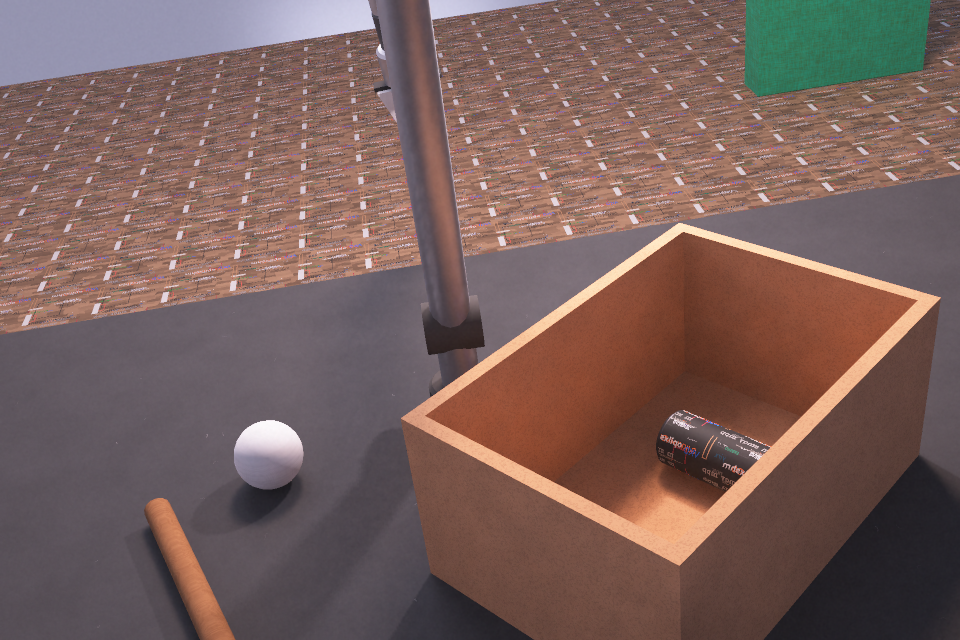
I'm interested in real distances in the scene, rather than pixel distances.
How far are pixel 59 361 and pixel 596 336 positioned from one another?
2.279 feet

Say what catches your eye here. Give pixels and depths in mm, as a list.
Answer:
- ball [268,455]: 994 mm

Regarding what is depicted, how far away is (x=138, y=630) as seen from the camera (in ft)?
2.947

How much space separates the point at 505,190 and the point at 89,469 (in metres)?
2.452

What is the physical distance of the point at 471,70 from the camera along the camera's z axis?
14.591 ft

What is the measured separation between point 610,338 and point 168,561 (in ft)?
1.471

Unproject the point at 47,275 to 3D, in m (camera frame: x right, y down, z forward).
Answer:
(-1.351, -0.139, 3.291)

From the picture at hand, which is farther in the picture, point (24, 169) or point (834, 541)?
point (24, 169)

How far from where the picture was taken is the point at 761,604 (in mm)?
789

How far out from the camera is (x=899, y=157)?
10.830 ft

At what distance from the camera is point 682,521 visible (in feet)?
3.047

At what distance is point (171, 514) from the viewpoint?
98.7 cm

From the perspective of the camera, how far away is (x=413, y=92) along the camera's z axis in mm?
839

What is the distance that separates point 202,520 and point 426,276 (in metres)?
0.317

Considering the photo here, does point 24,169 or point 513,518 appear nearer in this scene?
point 513,518

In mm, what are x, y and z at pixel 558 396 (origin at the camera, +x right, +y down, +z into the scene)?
(71, 69, 954)

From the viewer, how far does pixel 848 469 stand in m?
0.841

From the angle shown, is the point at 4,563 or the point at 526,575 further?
the point at 4,563
